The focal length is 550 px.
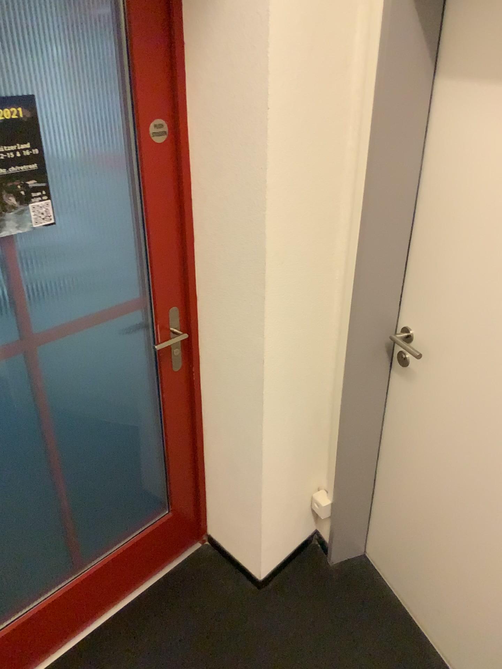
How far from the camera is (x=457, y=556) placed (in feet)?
5.41

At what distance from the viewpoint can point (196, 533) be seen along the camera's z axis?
2.19 m

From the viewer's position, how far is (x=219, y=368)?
5.84 feet

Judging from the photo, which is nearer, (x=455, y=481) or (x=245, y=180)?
(x=245, y=180)

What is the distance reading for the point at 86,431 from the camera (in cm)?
170

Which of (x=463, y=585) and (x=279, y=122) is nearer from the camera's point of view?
(x=279, y=122)

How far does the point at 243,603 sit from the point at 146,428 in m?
0.74

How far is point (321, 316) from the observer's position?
1.73 m

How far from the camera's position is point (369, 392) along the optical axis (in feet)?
6.00

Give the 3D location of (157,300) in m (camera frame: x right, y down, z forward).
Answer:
(-0.29, -0.08, 1.72)

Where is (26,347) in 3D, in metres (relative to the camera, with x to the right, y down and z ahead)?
(-0.59, 0.05, 1.45)

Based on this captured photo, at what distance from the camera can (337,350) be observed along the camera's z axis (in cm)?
182

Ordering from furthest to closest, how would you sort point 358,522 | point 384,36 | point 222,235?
point 358,522
point 222,235
point 384,36

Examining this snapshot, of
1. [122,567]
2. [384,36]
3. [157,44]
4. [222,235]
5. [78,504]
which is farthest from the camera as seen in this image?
[122,567]

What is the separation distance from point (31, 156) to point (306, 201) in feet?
2.27

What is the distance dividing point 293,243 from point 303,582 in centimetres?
131

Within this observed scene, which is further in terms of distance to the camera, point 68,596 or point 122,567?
point 122,567

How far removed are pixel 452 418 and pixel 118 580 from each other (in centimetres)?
129

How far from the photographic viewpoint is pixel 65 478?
5.51 ft

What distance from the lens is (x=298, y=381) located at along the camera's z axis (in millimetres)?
1771

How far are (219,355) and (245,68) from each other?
839 mm

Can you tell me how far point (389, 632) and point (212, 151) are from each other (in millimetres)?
1685

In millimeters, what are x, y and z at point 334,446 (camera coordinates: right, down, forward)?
(294, 416, 1924)
